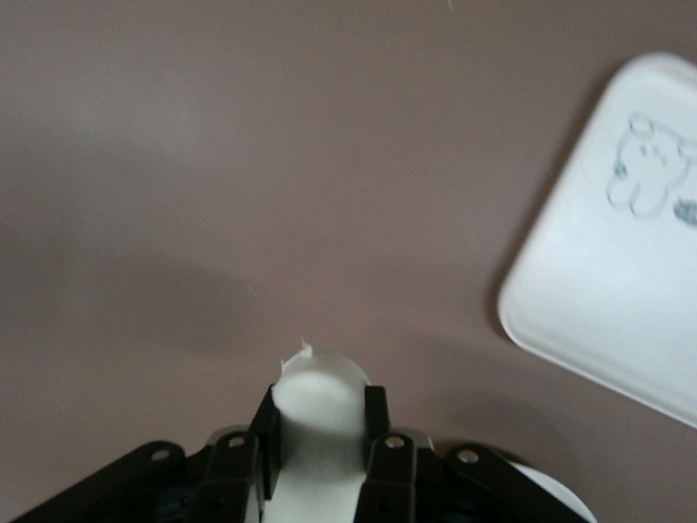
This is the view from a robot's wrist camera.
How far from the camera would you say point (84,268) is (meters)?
0.309 meters.

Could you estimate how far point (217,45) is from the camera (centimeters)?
29.0 centimeters.

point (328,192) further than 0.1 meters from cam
Yes.

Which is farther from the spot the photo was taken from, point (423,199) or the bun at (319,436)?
Point (423,199).

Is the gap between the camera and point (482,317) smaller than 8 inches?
No.

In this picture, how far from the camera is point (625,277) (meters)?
0.311 meters.

